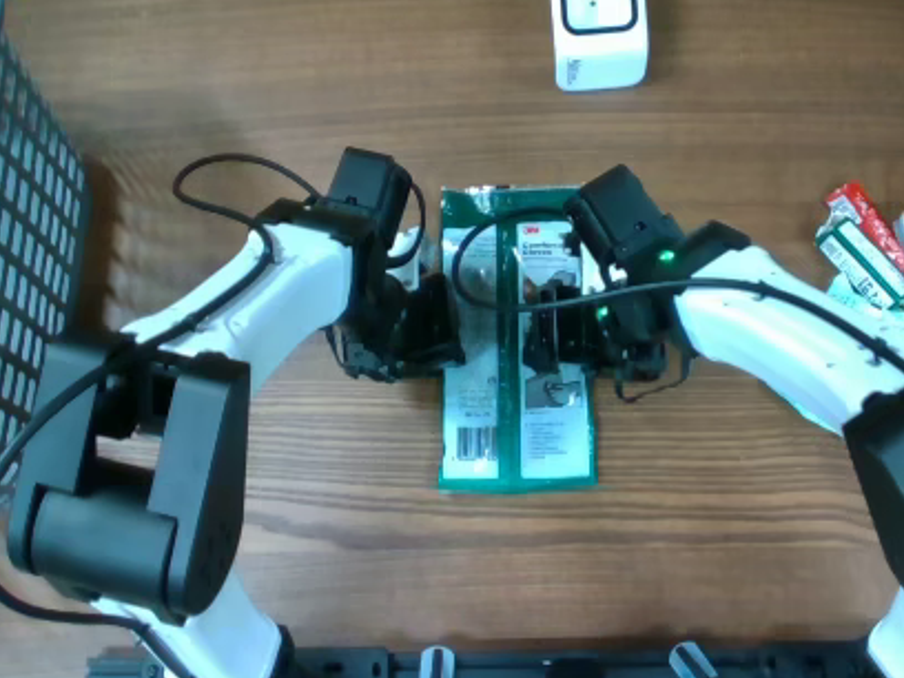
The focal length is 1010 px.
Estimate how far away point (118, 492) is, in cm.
47.6
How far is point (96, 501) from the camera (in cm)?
47.3
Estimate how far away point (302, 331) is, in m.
0.611
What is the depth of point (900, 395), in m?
0.478
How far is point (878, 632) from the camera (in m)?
0.663
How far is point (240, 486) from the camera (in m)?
0.502
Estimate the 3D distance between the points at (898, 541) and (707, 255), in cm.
22.1
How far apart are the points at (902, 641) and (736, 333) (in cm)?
22.5
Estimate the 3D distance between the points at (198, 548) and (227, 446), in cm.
4.8
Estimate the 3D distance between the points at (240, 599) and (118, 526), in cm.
16.9
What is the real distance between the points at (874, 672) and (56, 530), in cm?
52.7
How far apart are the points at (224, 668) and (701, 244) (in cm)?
39.8
